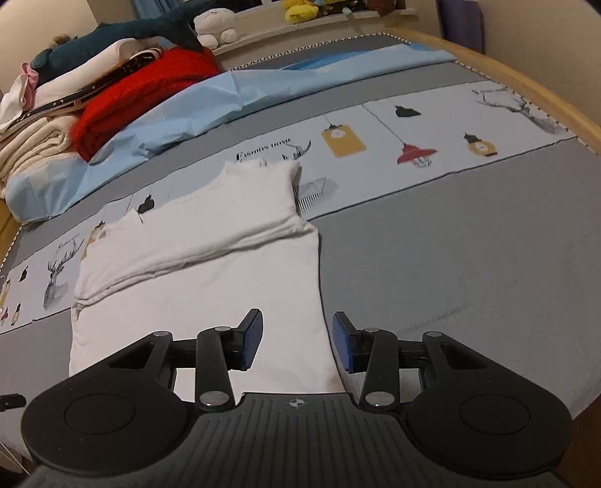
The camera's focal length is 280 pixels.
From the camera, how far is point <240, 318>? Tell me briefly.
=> The distance from the camera to point <240, 318> is 33.2 cm.
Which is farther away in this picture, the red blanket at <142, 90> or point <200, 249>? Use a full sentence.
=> Of the red blanket at <142, 90> and point <200, 249>, the more distant from the viewpoint is the red blanket at <142, 90>.
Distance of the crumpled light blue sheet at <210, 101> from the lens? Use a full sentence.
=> The crumpled light blue sheet at <210, 101> has a depth from the camera of 71.3 cm.
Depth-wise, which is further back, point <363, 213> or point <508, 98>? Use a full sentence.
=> Given point <363, 213> and point <508, 98>, the farther one from the lens is point <508, 98>.
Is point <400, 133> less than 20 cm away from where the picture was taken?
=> No
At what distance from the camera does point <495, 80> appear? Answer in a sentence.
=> The distance between the camera and point <495, 80> comes out to 55.9 cm.
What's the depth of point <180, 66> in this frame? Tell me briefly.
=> The photo places point <180, 66> at a depth of 71.8 cm.
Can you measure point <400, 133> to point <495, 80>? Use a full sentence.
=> The actual distance between point <400, 133> and point <495, 80> is close to 47.9 cm.
